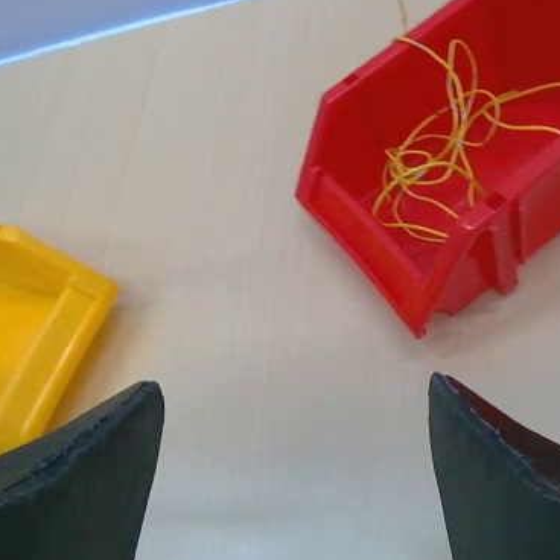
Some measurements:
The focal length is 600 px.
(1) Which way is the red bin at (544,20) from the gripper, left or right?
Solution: right
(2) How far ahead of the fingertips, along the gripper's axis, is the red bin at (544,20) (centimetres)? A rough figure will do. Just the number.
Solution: 25
